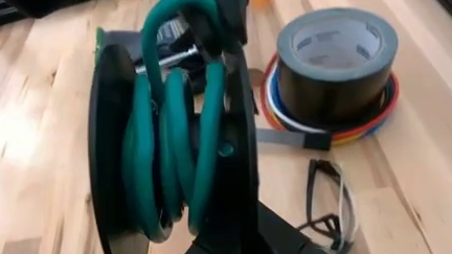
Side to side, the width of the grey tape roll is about 9.5cm.
